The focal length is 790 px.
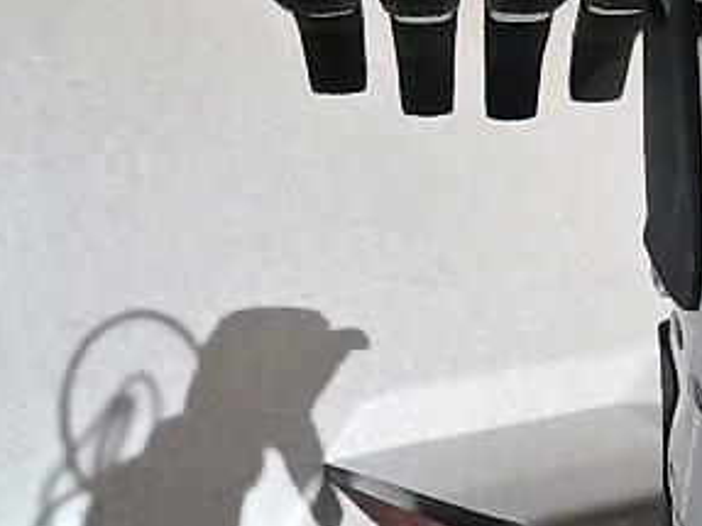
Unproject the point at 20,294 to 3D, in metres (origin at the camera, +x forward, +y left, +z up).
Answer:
(0.615, 0.231, -0.019)

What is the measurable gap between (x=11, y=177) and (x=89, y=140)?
62 mm

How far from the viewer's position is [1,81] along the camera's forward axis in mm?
669

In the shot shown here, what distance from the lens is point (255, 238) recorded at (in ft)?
2.190

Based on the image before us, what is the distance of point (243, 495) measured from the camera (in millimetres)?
597

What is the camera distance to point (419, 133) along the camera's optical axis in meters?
0.735

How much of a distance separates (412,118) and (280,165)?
0.444ft

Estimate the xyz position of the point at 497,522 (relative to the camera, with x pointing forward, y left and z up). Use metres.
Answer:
(0.289, -0.053, -0.091)

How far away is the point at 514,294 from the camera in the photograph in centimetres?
69.7

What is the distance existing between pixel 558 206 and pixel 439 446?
25.5cm

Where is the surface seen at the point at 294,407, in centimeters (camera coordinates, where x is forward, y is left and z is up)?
(62.6, 3.9, -10.6)

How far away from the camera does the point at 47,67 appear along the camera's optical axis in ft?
2.237

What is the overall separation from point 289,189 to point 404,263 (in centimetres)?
11.7

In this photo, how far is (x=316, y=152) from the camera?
0.706 m

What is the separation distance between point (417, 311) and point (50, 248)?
28.3 centimetres

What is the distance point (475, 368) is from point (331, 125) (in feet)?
0.821

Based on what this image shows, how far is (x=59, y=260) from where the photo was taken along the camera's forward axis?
0.629m

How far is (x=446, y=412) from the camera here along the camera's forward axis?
2.127 feet
